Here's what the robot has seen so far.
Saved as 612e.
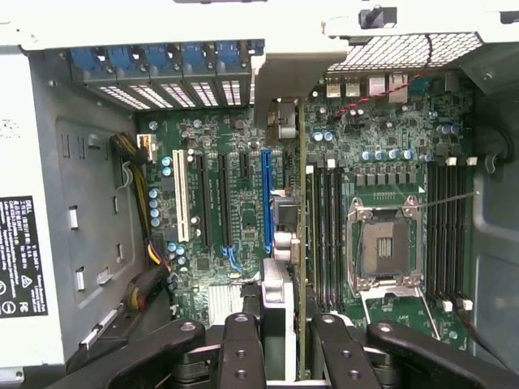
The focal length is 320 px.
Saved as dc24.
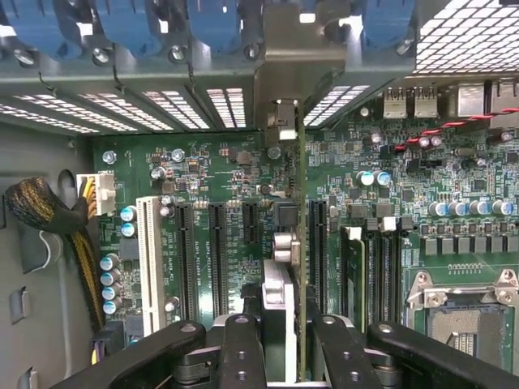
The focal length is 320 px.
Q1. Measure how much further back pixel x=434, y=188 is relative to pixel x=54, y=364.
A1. 3.6 centimeters.

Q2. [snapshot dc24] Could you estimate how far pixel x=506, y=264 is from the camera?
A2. 20.3 centimeters.

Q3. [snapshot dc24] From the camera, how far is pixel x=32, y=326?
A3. 14.8 centimeters.

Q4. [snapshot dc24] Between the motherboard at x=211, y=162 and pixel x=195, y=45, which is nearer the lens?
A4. Pixel x=195, y=45.

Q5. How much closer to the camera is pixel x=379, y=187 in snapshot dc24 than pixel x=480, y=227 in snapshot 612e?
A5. 11.7 centimeters.

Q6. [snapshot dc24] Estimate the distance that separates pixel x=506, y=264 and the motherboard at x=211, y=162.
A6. 19.9 centimeters.

